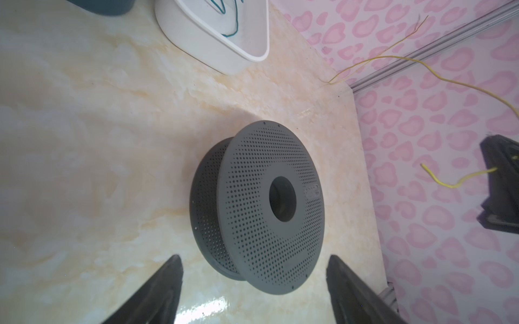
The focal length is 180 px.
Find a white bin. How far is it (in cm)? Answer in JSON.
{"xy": [193, 24], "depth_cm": 21.1}
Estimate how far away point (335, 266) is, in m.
0.09
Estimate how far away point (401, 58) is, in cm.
68.6
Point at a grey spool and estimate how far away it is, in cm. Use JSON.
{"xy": [265, 193], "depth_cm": 21.5}
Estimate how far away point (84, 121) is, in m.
0.17
